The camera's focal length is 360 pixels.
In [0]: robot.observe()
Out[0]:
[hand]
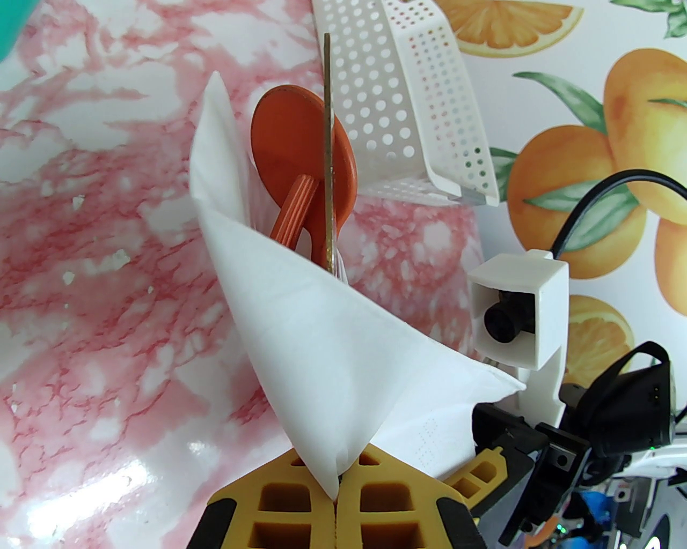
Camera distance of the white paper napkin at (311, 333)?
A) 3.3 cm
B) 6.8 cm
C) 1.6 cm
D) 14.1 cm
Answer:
B
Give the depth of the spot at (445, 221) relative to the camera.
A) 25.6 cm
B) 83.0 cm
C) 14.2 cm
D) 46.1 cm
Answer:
D
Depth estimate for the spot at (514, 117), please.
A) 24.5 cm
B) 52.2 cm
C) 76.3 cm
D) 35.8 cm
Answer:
B
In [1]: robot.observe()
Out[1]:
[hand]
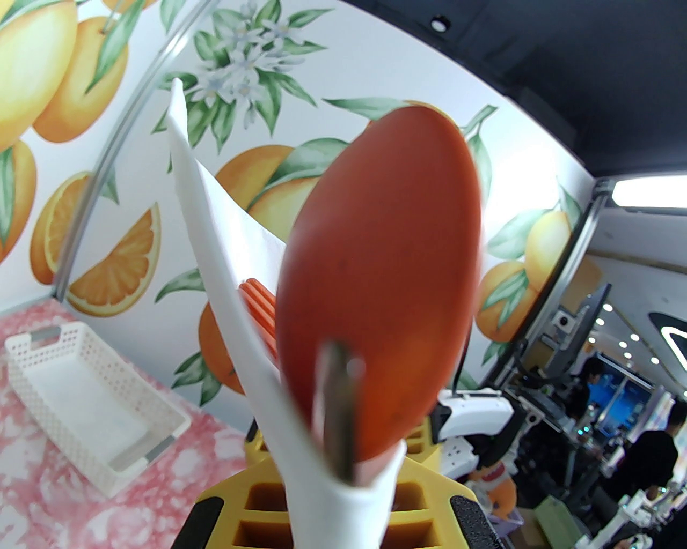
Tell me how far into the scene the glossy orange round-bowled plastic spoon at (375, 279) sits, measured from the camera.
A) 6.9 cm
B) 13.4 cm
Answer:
A
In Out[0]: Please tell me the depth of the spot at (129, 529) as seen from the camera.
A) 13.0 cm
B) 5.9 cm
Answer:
A
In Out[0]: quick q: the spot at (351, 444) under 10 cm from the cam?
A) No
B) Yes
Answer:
B
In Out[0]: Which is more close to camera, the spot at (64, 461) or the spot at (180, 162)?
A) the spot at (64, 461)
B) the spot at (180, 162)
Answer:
A
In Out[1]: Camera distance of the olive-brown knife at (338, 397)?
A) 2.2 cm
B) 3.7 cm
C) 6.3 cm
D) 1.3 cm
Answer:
C
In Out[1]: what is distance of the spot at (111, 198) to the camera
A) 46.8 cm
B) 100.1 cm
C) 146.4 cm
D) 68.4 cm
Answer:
D
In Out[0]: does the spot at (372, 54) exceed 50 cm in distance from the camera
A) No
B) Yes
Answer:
A
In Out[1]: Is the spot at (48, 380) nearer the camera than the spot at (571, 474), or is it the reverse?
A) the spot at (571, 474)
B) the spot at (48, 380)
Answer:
B
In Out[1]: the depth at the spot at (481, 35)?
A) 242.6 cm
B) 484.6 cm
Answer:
A
